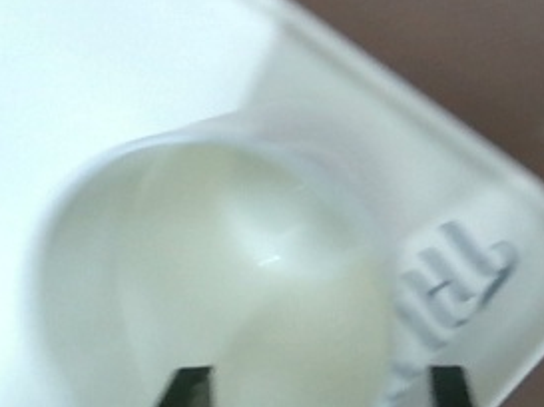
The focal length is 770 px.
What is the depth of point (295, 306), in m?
0.217
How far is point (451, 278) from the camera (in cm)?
22.3
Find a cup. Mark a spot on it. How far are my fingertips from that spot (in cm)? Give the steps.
Where the fingertips would meet: at (318, 404), depth ≈ 16.4 cm
Cup: at (220, 244), depth ≈ 21.6 cm
Ahead = object depth - fingertip depth = 21.6 - 16.4 = 5.2 cm
Right of the fingertips ≈ -3.1 cm
Down from the fingertips ≈ -2.6 cm
Distance = √(ahead² + right² + down²) = √(5.2² + (-3.1)² + (-2.6)²) = 6.6 cm
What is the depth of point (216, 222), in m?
0.216
